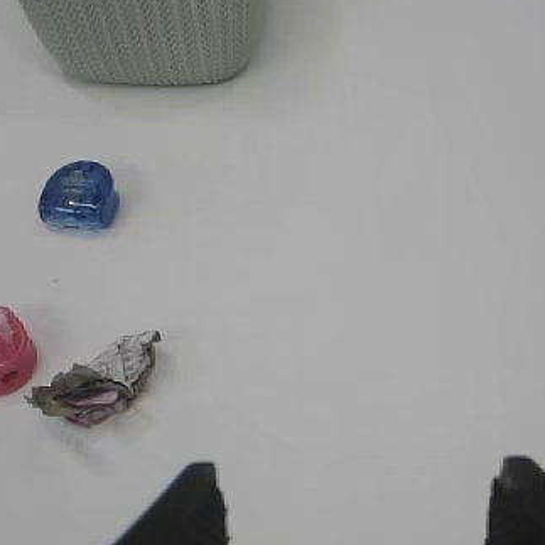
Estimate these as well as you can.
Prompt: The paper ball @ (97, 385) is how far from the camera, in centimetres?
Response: Roughly 36.8 centimetres.

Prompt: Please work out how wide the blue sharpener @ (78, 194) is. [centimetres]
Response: Around 3.9 centimetres, I'd say.

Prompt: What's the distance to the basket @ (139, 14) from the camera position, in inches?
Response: 18.6 inches or so.

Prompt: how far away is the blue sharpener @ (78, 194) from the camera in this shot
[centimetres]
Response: The camera is 44.5 centimetres from the blue sharpener @ (78, 194).

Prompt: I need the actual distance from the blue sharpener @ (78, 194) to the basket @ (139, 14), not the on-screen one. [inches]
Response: About 4.4 inches, straight-line.

